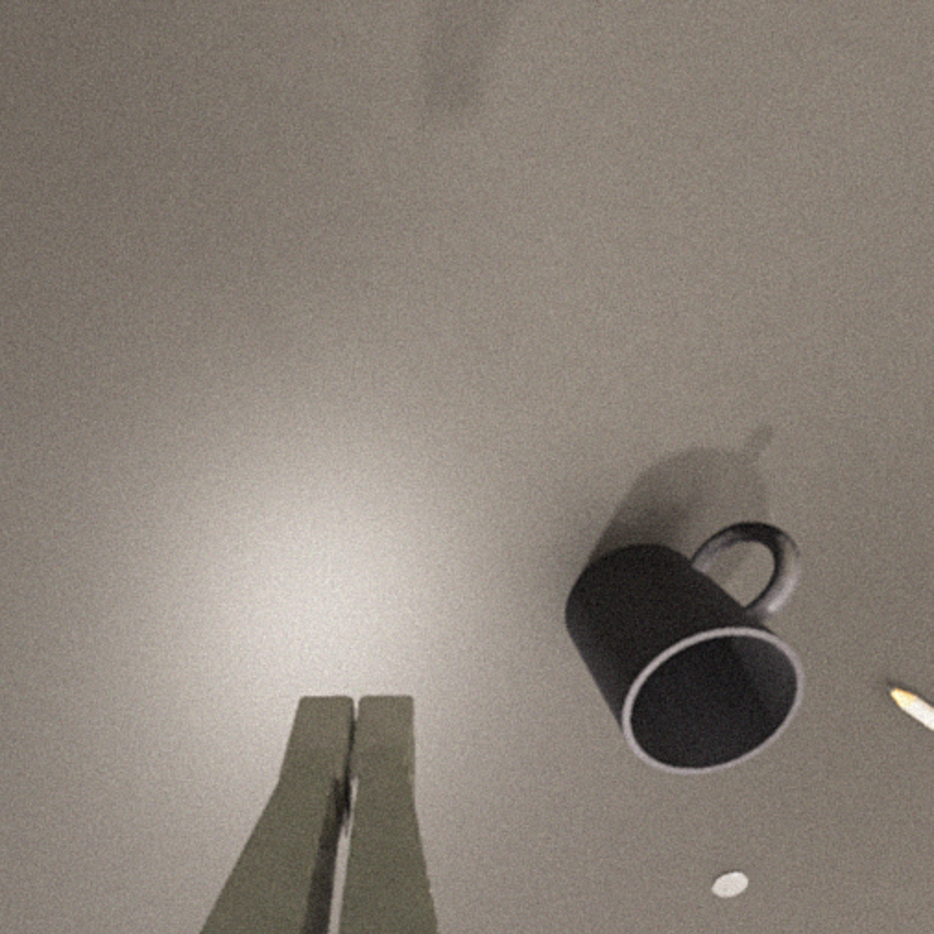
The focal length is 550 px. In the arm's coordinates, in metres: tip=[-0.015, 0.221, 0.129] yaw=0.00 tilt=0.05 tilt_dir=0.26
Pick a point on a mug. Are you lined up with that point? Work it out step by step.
Mug: pixel (706, 680)
Going straight down, the gripper lands at: (372, 448)
Offset right in the picture ≈ 0.169 m
Offset up in the picture ≈ -0.119 m
Picture right, in the arm's axes = (cos(yaw), sin(yaw)) = (cos(0.00), sin(0.00)) = (1.000, 0.000)
Picture up, in the arm's axes = (-sin(yaw), cos(yaw)) = (0.000, 1.000)
Move = offset right × picture right + offset up × picture up = 0.169 × (1.000, 0.000) + (-0.119) × (0.000, 1.000) = (0.169, -0.119) m
New position = tip + move = (-0.015, 0.221) + (0.169, -0.119) = (0.154, 0.102) m
Length of the move = √(0.169² + (-0.119)²) = 0.207 m
Lined up (within 0.02 m)? 0.207 ≥ 0.02, so no
